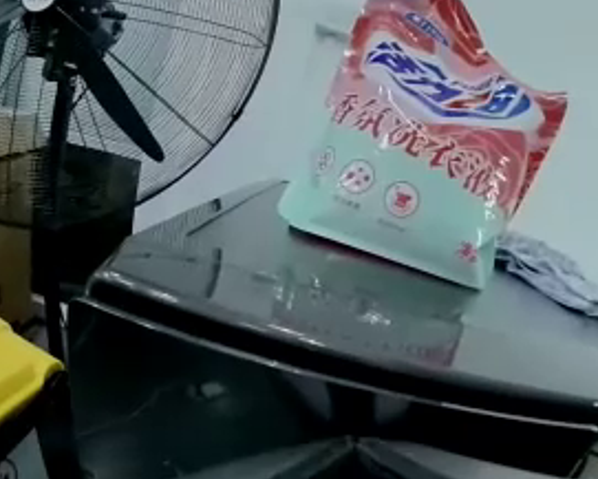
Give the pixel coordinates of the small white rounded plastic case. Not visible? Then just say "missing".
missing

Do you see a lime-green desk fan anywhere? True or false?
False.

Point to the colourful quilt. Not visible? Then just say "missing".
missing

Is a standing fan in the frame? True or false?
True.

